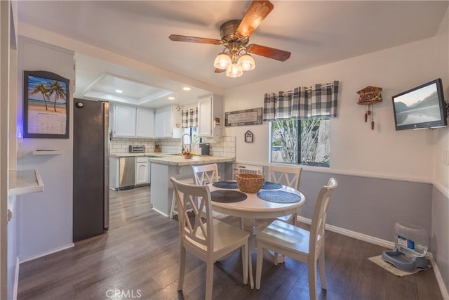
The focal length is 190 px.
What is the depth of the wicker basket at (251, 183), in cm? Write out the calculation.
Opposite edges: (236, 179), (264, 179)
Real size ≈ 27.1 cm
Size in the image = 264 − 236 = 28 px
Distance = focal length × real size ÷ size in the image = 190 × 27.1 ÷ 28 = 183.9 cm
